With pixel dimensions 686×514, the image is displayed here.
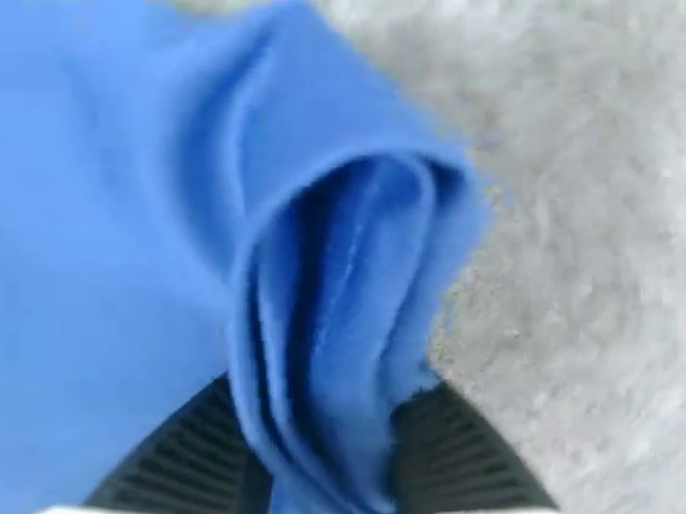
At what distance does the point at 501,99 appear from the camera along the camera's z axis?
0.154 m

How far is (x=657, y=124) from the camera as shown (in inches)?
6.61

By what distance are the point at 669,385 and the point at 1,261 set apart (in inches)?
8.81

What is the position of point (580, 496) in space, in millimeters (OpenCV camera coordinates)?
(93, 94, 210)

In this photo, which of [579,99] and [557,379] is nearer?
[579,99]

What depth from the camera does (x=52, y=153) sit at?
131mm

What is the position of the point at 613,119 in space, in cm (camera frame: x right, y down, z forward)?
(8.2, -4.2, 16.4)

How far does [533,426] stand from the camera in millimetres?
194

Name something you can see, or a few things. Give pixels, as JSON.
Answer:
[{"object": "blue shirt", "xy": [313, 299]}]

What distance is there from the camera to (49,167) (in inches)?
5.18

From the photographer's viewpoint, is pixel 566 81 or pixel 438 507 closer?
pixel 438 507

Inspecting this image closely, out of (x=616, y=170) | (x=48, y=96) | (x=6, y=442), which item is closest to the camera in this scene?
(x=48, y=96)

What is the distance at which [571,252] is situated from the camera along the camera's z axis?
175 mm

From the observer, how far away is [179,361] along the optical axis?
0.484ft

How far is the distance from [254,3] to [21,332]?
3.96 inches

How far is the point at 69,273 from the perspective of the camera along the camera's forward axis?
5.44 inches

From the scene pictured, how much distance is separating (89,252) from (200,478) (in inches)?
2.92

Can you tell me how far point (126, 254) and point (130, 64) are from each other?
0.045 meters
